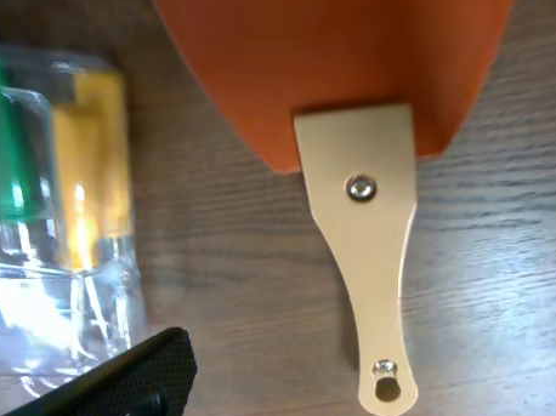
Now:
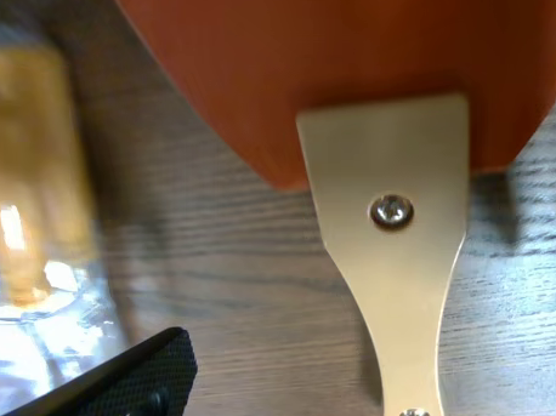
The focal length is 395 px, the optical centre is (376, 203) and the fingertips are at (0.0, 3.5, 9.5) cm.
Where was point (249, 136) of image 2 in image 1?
[259, 132]
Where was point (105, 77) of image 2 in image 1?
[151, 92]
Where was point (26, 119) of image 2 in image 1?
[98, 122]
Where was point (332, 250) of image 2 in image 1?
[318, 218]
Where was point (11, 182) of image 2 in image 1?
[84, 168]
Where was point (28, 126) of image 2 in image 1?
[99, 125]
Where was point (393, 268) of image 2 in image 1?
[363, 232]
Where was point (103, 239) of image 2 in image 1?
[136, 221]
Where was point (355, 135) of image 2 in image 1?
[335, 131]
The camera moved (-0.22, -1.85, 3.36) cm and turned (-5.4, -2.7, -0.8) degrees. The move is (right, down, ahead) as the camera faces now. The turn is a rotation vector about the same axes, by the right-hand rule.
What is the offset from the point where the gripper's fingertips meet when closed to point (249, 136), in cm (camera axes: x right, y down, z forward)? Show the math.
In image 1: (259, 132)
Lens distortion: small
Corrected for the turn = (259, 132) rotated by (5.4, 2.7, 0.8) degrees = (278, 92)
Disparity in y = 92 − 136 = -44 px
Pixels from centre = 92 − 203 = -111 px
Depth = (focal length × move down − pixels from centre × move ahead) ÷ disparity = (395 × (-1.85) − (-111) × 3.36) ÷ (-44) = (-730.75 − (-372.96)) ÷ (-44) = -357.79 ÷ (-44) = 8.1 cm
Right of the camera = (x − centre x) × depth ÷ focal length = (249 − 376) × 8.1 ÷ 395 = -2.6 cm
Down from the camera = (y − centre y) × depth ÷ focal length = (136 − 203) × 8.1 ÷ 395 = -1.4 cm
Offset = (right, down, depth) − fingertips = (-2.6, -1.4, 8.1) − (0.0, 3.5, 9.5) = (-2.6, -4.9, -1.4) cm
Would the fingertips close on that exact spot? no
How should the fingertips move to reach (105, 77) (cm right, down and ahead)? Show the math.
In image 1: (151, 92)
Lens distortion: small
Corrected for the turn = (151, 92) rotated by (5.4, 2.7, 0.8) degrees = (170, 51)
Disparity in x = 170 − 105 = 65 px
Pixels from centre = 170 − 376 = -206 px
Depth = (focal length × move right − pixels from centre × move ahead) ÷ disparity = (395 × (-0.22) − (-206) × 3.36) ÷ 65 = (-86.9 − (-692.16)) ÷ 65 = 605.26 ÷ 65 = 9.3 cm
Right of the camera = (x − centre x) × depth ÷ focal length = (105 − 376) × 9.3 ÷ 395 = -6.4 cm
Down from the camera = (y − centre y) × depth ÷ focal length = (77 − 203) × 9.3 ÷ 395 = -3.0 cm
Offset = (right, down, depth) − fingertips = (-6.4, -3.0, 9.3) − (0.0, 3.5, 9.5) = (-6.4, -6.5, -0.2) cm
Would the fingertips close on that exact spot? no
